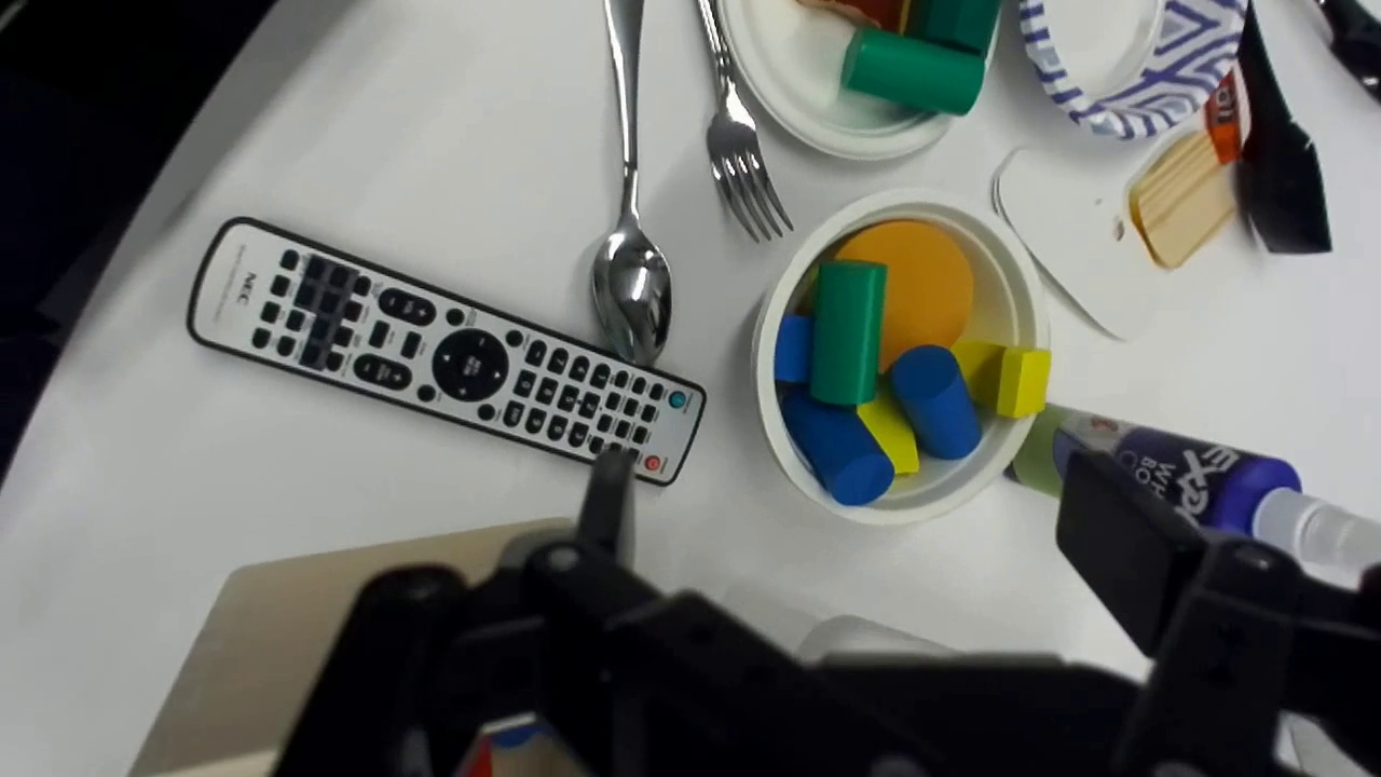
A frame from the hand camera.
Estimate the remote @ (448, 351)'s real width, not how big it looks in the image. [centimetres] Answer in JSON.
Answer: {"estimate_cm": 5.0}
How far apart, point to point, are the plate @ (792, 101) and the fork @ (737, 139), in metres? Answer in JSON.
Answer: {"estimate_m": 0.031}
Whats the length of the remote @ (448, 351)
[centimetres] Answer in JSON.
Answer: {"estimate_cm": 20.6}
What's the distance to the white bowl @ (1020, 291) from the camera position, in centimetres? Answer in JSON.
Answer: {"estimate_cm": 37.6}
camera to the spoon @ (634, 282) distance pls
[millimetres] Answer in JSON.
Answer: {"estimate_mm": 343}
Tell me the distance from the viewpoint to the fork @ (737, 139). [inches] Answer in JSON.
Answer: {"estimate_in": 14.5}
